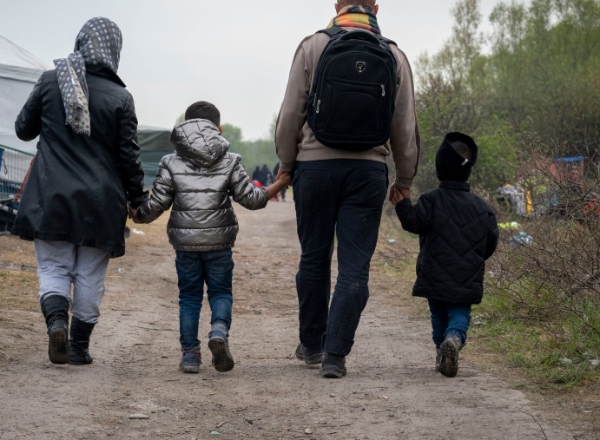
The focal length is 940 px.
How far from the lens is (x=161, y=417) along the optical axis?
476cm

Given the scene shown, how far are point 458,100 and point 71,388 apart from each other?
17196 millimetres

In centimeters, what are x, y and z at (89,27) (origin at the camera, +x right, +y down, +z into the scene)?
(-137, -125, 609)

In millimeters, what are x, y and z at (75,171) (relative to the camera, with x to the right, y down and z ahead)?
(-1410, -306, 5881)

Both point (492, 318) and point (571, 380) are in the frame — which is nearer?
point (571, 380)

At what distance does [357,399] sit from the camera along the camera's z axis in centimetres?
508

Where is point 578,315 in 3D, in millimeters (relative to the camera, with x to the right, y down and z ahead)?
(1871, 642, 6410)

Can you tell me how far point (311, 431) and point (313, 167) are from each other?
179 cm

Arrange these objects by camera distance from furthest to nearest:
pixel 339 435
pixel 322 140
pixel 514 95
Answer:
pixel 514 95, pixel 322 140, pixel 339 435

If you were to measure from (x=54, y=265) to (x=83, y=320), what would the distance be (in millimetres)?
411

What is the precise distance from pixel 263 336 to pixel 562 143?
291 centimetres

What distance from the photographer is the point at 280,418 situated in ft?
15.4

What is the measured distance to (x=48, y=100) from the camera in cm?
589

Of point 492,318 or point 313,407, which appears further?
point 492,318

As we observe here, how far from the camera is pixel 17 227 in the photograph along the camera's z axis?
583cm

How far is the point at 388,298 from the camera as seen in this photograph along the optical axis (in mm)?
10075

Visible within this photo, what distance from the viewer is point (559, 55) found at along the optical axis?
1793 inches

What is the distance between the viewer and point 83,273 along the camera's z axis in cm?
601

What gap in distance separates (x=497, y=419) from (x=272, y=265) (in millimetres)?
9183

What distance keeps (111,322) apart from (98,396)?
286 centimetres

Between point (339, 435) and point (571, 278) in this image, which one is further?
point (571, 278)

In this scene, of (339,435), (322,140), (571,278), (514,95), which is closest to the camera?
(339,435)

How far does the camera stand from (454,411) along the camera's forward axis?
15.7ft
